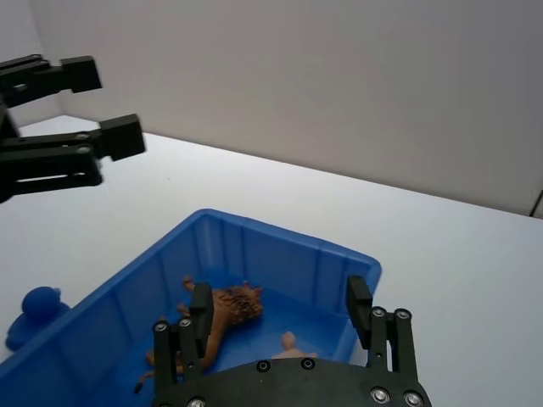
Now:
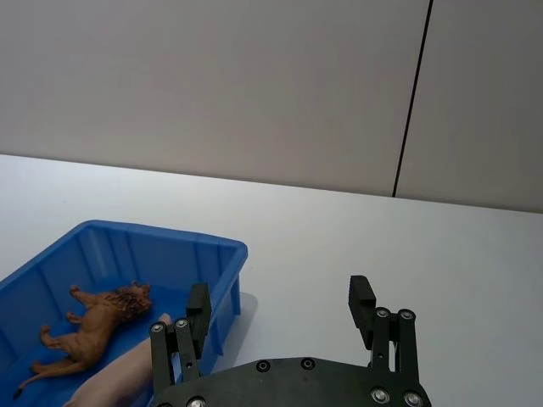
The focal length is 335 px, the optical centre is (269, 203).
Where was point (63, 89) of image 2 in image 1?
[175, 63]
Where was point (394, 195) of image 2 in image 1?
[531, 214]
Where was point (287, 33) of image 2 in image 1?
[435, 12]
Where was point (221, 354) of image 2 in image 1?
hidden
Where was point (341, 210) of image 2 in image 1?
[466, 226]
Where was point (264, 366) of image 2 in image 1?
on the gripper
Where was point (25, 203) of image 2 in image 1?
[133, 175]
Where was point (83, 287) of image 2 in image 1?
[193, 277]
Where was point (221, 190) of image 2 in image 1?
[325, 184]
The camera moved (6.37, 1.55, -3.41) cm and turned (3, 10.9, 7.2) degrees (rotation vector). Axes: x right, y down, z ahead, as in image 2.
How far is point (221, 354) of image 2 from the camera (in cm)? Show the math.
Match in image 1: hidden, so can't triangulate
Estimated depth ≈ 28.2 cm
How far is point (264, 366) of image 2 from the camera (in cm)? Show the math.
Match in image 1: it moves with the camera, so can't triangulate
Estimated depth ≈ 10.4 cm
